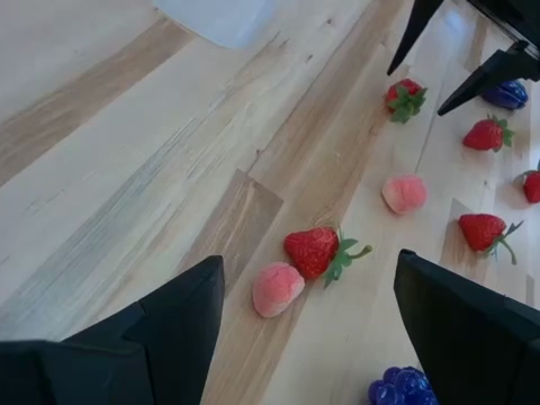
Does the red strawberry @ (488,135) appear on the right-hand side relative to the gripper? yep
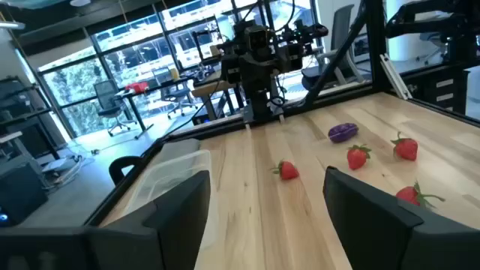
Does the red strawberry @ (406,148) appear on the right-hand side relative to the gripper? yep
